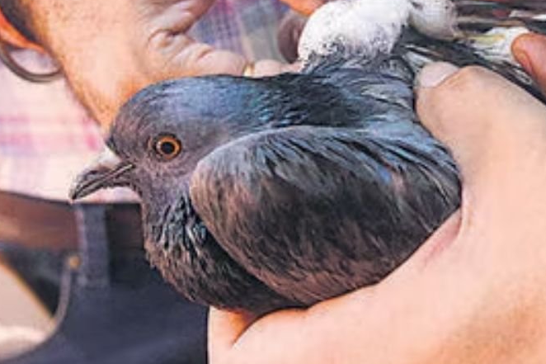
[INFO] closer to camera (the belt loop at [93, 245] vs the pigeon at [374, 155]): The pigeon.
[INFO] real length of the belt loop at [93, 245]: 4.3 centimetres.
